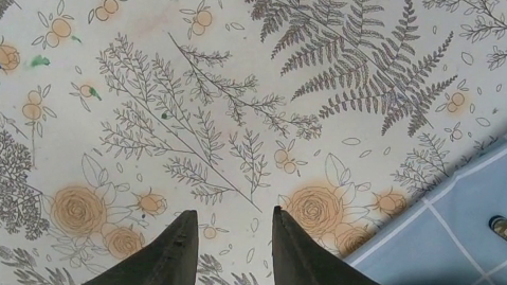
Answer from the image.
What about the dark patterned utensil handle, within 45 centimetres of the jaw tips?
Answer:
Yes.
